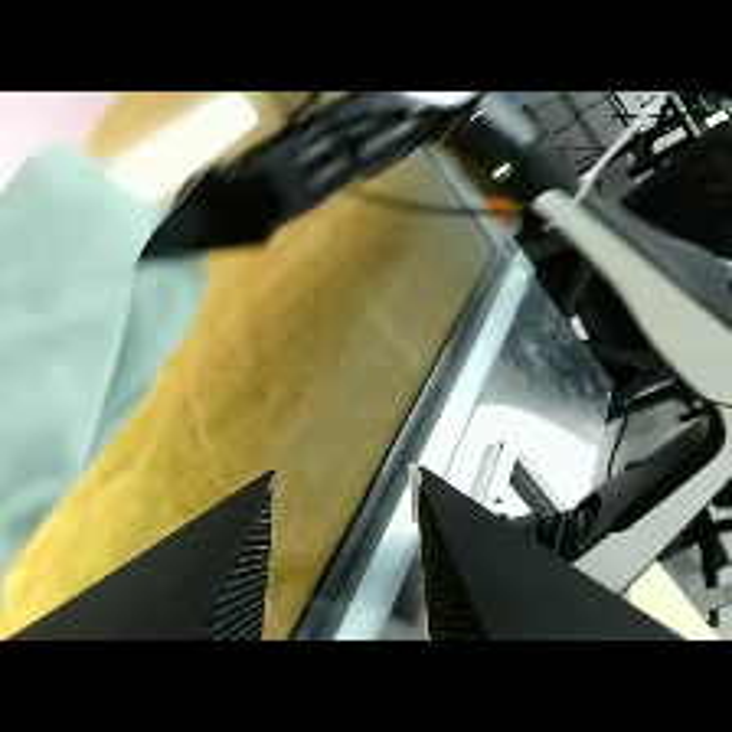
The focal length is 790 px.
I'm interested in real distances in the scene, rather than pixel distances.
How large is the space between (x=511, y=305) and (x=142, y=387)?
638mm

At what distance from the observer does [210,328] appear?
28.37 inches

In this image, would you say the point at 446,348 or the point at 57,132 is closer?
the point at 57,132

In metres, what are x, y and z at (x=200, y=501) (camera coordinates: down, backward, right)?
(0.101, -0.645, -0.115)

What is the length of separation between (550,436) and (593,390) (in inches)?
7.41

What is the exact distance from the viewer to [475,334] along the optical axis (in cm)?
102.6

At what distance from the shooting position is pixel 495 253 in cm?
116.6

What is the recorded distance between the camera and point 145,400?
643 mm

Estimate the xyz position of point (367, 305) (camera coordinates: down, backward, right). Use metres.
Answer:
(-0.084, -0.900, 0.030)

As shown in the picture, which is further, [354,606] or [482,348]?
[482,348]

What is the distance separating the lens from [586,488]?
3.571 ft

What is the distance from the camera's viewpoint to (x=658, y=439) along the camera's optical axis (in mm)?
3085

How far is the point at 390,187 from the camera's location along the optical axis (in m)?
1.023

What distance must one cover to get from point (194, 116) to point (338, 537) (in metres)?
0.448

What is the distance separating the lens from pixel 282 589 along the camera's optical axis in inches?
26.49

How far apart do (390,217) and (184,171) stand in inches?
12.54

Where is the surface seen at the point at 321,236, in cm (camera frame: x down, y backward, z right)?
(-16.0, -88.6, -2.2)

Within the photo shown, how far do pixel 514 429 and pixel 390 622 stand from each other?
1.204 ft

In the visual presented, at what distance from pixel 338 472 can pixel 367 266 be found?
0.274 meters

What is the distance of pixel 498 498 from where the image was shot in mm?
897
